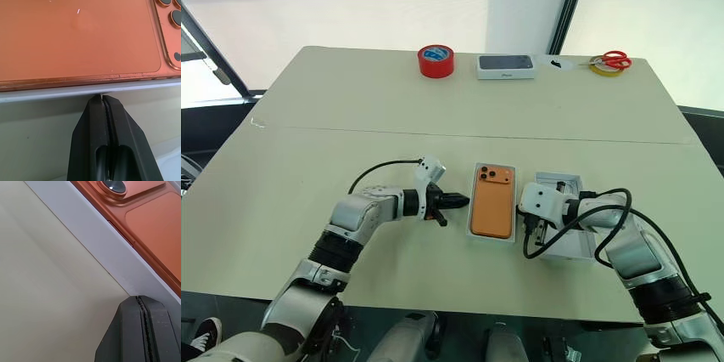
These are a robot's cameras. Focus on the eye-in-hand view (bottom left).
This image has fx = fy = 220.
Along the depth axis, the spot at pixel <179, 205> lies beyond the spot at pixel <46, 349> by 51 mm.
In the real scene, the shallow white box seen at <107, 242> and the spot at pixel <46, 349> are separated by 50 mm, point to point.
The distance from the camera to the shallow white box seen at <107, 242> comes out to 95 mm.
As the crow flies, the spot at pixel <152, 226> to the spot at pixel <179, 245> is 17 mm.
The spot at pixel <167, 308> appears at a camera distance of 86 mm.
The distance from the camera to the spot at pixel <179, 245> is 104 mm.
